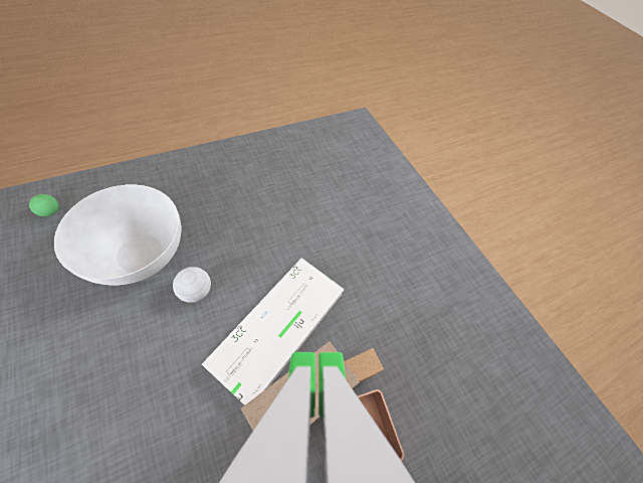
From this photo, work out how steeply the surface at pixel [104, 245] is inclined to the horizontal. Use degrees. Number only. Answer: 42
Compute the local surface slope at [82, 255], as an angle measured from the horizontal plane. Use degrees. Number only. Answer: 57
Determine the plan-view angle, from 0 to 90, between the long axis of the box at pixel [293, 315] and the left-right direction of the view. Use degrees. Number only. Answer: 53
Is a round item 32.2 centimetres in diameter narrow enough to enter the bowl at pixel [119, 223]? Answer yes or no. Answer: no
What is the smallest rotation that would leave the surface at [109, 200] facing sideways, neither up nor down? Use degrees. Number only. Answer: 13
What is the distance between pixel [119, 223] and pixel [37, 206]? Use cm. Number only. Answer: 13.7
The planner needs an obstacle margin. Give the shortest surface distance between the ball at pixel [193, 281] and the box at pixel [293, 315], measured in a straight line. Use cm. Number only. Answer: 7.4
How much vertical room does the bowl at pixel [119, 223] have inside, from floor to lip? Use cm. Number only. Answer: 8.2
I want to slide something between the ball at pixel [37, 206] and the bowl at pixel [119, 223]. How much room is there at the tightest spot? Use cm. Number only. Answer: 9.9
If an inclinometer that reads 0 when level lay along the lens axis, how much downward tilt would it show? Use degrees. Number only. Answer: 58
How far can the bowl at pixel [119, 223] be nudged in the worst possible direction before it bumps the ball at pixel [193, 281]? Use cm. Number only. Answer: 2.3
